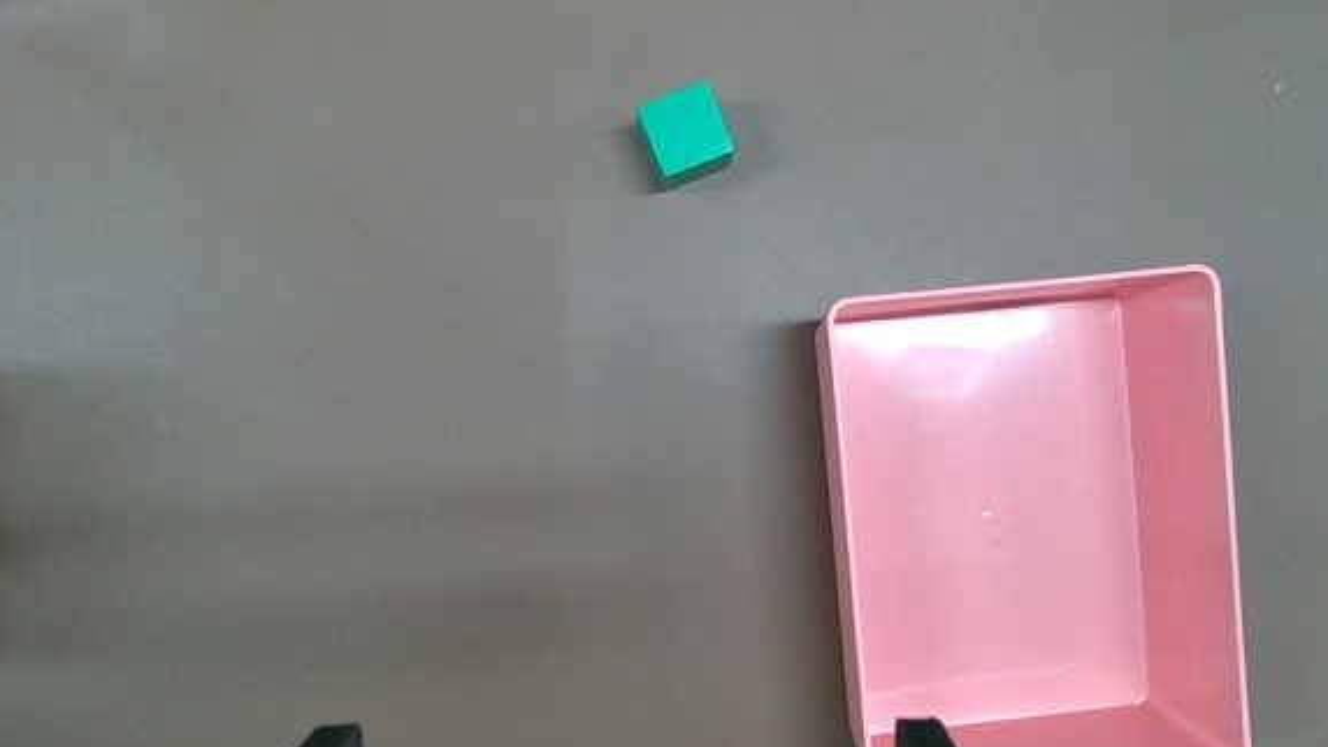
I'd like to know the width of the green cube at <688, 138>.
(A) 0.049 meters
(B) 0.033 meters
(A)
